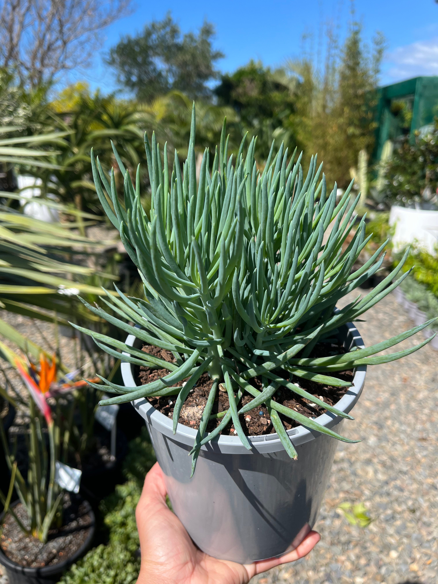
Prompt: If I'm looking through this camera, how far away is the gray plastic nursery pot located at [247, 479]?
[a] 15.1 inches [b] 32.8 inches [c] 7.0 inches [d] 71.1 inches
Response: a

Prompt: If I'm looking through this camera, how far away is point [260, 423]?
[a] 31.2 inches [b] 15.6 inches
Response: b

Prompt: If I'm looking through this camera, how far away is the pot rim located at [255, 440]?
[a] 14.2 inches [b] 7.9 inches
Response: a

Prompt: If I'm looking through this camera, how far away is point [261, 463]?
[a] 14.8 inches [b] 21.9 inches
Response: a

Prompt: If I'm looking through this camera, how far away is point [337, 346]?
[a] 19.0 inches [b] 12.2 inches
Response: a

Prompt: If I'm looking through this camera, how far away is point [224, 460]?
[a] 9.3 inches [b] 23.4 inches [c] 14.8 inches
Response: c

